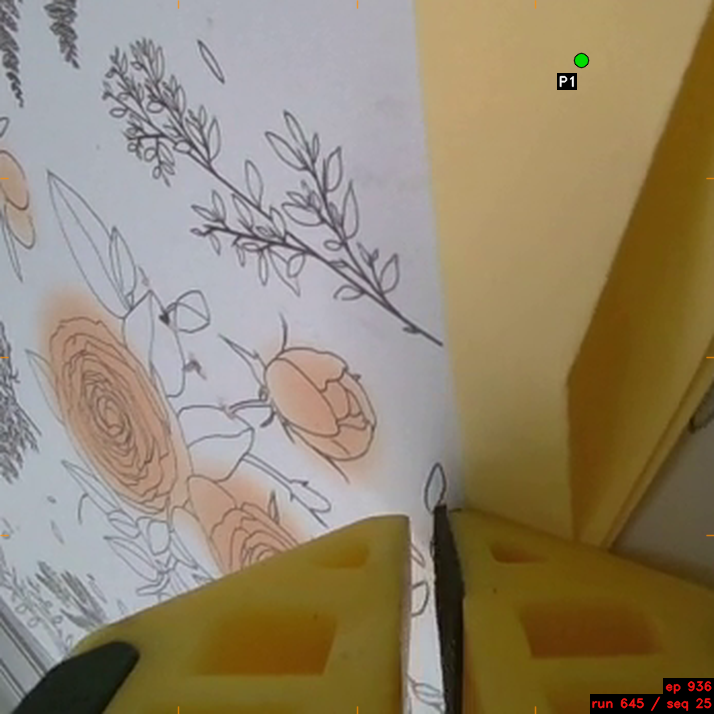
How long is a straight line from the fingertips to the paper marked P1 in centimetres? 5.9 cm.
